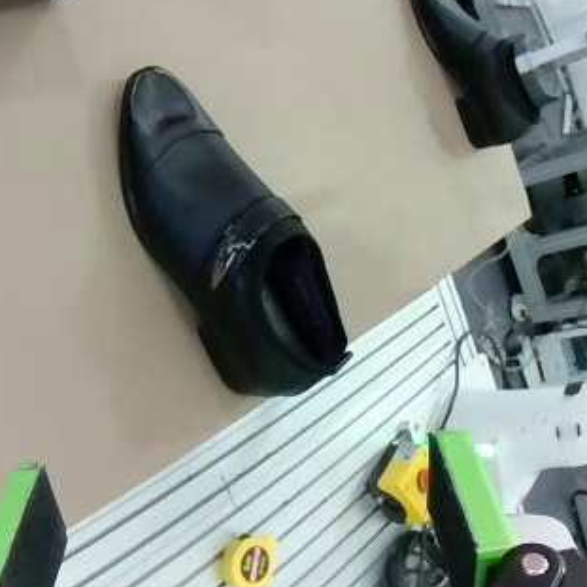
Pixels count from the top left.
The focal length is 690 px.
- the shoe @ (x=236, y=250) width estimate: 10.1 centimeters
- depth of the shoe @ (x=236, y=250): 47.4 centimeters
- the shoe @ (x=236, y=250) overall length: 26.9 centimeters
